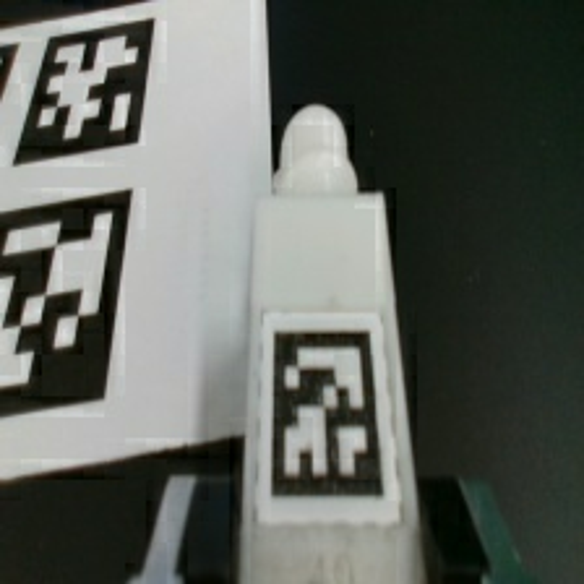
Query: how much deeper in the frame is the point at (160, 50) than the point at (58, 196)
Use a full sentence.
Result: Along the optical axis, the point at (160, 50) lies beyond the point at (58, 196) by 1.2 in.
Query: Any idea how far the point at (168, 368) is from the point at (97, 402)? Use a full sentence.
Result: The point at (168, 368) and the point at (97, 402) are 0.8 in apart.
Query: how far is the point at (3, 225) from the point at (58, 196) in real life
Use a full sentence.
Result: A string stretched from the point at (58, 196) to the point at (3, 225) would measure 0.7 in.
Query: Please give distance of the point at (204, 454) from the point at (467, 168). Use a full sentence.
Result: The segment joining the point at (204, 454) and the point at (467, 168) has a length of 4.0 in.
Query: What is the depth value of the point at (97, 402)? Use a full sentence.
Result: From the lens, the point at (97, 402) is about 4.6 in away.
